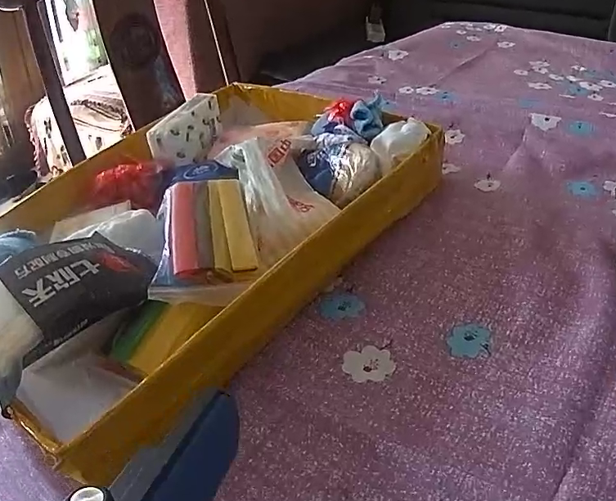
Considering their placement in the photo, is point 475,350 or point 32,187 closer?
point 475,350

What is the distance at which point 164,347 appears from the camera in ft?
0.81

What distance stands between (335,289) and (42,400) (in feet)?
0.60

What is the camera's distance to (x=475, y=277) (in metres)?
0.27

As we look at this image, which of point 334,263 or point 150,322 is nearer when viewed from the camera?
point 150,322

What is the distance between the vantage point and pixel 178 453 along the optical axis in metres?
0.09

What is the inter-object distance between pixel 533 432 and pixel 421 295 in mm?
102

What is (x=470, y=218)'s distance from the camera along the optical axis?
31.7 centimetres

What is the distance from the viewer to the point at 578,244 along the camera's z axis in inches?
10.80

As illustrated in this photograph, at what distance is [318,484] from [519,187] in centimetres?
25.3

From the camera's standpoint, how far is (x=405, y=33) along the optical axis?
1.61m

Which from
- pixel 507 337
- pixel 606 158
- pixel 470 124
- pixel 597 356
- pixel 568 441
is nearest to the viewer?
pixel 568 441

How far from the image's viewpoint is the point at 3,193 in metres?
2.55

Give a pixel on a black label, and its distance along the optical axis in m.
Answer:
(48, 294), 0.221 m

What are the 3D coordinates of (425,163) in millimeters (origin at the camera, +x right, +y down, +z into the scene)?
(78, -59, 328)

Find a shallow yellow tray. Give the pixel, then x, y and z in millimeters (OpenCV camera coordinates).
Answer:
[245, 335], at (-31, 40, 241)

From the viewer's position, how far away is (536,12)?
4.400ft

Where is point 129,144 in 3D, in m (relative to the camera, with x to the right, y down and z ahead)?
(-0.157, -0.089, 0.409)

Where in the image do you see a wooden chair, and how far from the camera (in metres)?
(114, 15), 0.816 metres
